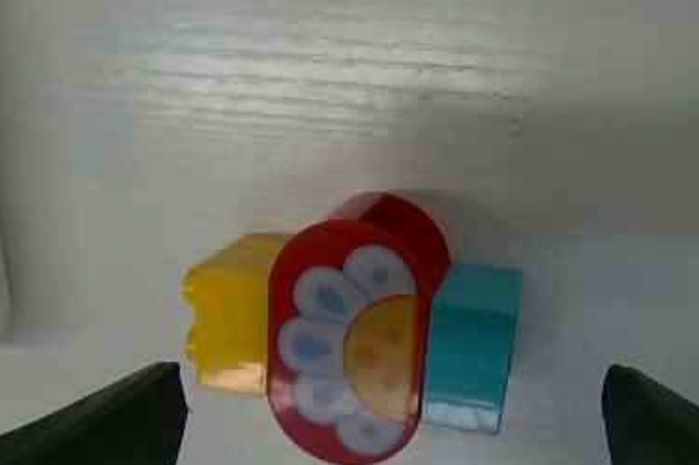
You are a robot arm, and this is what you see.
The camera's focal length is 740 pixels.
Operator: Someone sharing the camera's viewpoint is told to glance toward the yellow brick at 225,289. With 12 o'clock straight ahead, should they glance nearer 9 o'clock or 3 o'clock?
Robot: 9 o'clock
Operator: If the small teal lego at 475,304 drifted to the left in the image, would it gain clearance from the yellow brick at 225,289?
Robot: no
